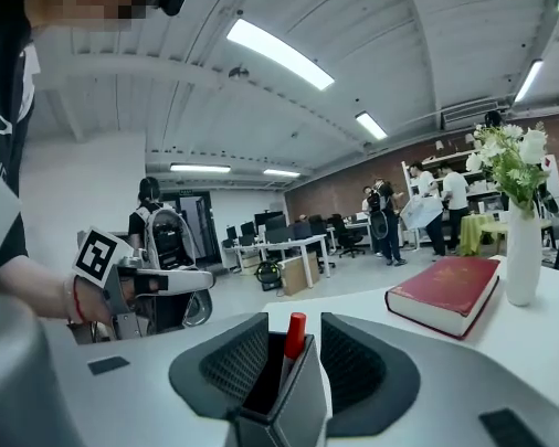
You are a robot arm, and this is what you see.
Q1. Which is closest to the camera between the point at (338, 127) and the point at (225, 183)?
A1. The point at (338, 127)

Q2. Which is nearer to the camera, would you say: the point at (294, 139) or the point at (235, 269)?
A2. The point at (294, 139)

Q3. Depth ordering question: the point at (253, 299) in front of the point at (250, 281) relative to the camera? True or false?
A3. True

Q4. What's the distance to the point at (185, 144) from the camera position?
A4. 2.79 m

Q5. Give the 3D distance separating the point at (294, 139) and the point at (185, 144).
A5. 2.20 m

